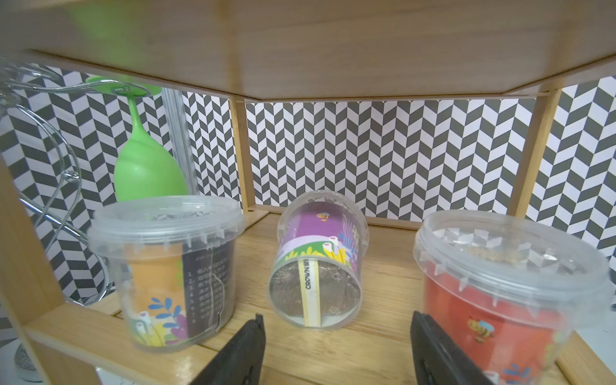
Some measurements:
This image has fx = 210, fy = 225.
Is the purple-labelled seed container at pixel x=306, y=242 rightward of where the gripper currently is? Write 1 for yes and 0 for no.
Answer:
0
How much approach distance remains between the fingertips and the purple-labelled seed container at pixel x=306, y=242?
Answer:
Approx. 3.4 cm.
